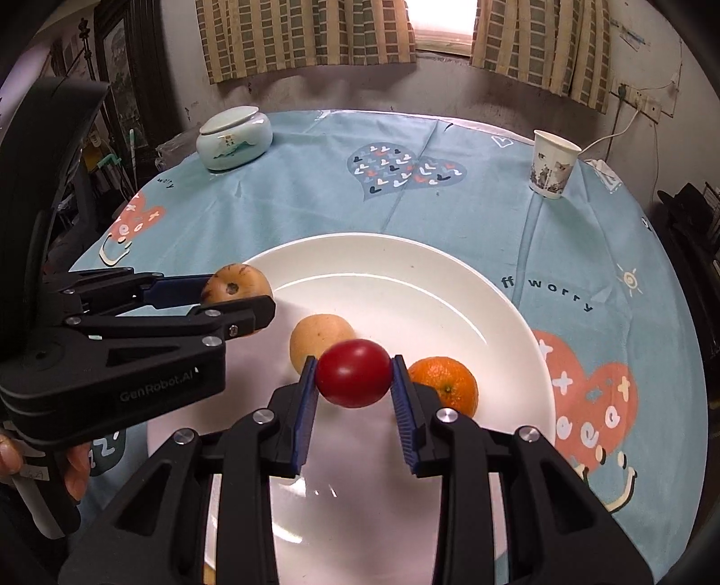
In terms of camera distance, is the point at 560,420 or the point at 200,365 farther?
the point at 560,420

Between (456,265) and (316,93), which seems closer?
(456,265)

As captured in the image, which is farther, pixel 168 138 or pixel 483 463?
pixel 168 138

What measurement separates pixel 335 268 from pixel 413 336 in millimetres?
80

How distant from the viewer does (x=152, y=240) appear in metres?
0.296

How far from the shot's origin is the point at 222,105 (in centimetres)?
101.3

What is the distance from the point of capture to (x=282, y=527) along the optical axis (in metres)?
0.116

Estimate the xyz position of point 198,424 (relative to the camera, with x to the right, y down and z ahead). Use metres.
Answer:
(-0.108, 0.089, 0.152)

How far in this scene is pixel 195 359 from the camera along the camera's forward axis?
0.240 feet

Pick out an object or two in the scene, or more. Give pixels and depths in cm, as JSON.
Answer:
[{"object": "orange", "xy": [446, 386], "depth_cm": 12.8}, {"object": "pale yellow fruit", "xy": [317, 339], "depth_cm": 16.0}, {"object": "red tomato", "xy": [353, 378], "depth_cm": 10.1}, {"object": "plate", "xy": [405, 278], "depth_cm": 20.6}]

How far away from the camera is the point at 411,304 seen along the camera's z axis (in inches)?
7.84

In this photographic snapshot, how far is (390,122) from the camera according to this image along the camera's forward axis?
448 millimetres

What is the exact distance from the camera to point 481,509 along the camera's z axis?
4.0 cm

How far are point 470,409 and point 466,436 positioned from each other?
0.071 m

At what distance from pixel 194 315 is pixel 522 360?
0.180 m

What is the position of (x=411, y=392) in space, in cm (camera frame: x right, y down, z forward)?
(1.9, 3.3, 8.9)

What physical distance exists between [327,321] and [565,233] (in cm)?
28.8

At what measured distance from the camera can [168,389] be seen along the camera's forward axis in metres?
0.065
